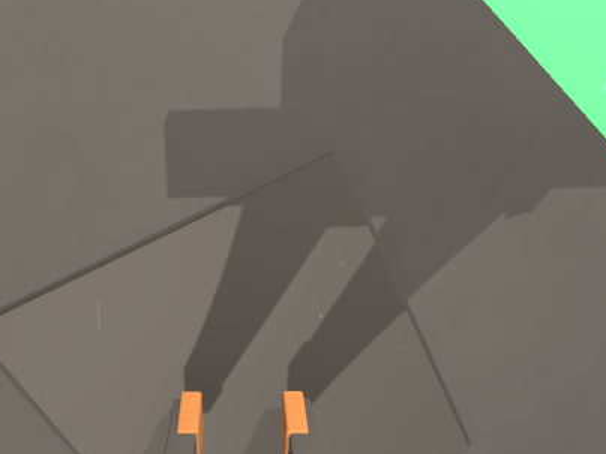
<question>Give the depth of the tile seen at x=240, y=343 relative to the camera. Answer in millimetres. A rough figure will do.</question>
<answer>150 mm.</answer>
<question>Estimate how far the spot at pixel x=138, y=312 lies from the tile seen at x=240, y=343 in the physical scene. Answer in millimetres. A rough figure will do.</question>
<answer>29 mm.</answer>
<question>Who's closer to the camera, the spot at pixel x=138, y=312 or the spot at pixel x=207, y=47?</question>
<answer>The spot at pixel x=207, y=47.</answer>
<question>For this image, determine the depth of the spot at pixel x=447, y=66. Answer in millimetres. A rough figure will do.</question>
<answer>129 mm.</answer>
